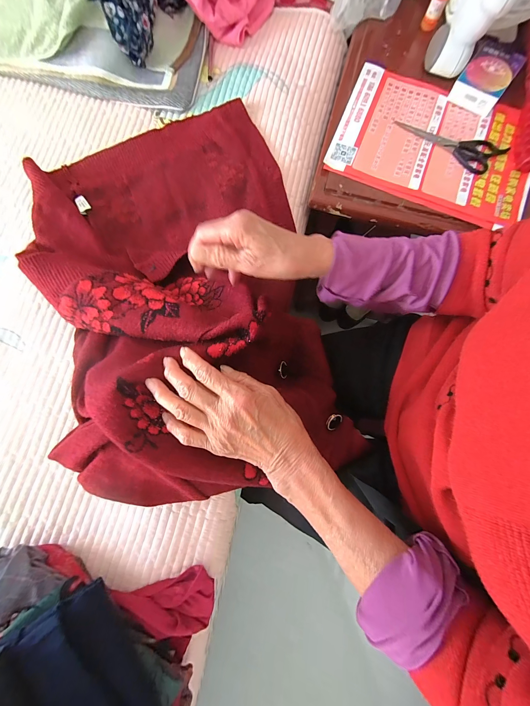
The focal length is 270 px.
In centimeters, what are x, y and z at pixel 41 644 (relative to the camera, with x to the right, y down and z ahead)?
(-19.8, 25.7, 23.8)

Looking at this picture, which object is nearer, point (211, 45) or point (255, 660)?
point (211, 45)

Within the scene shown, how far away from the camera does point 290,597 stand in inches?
30.84

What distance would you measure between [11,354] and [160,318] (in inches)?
9.65

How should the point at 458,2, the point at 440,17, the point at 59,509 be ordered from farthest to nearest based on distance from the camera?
the point at 440,17 → the point at 458,2 → the point at 59,509

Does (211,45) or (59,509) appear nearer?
(59,509)

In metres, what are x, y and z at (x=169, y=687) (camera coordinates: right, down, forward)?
(-0.089, 0.312, 0.250)

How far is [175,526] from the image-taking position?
1.060 feet

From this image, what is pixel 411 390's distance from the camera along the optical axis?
297mm

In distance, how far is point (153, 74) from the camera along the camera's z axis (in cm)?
42.9

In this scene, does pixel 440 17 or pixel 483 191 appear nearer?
pixel 483 191

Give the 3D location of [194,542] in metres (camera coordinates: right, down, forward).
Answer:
(-0.084, 0.228, 0.324)

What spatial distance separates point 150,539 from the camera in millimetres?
322

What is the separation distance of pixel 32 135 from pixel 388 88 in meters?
0.567

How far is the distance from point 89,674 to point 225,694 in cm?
74.5

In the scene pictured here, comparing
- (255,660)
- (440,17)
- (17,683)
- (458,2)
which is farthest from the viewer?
(255,660)

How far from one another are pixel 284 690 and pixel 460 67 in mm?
1371

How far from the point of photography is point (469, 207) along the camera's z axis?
0.379m

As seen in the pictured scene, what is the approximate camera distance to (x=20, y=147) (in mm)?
419

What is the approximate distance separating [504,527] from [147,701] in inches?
13.01

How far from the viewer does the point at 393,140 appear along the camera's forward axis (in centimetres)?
40.8

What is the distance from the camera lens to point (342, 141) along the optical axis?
1.313 ft

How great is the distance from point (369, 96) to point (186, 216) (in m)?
0.341
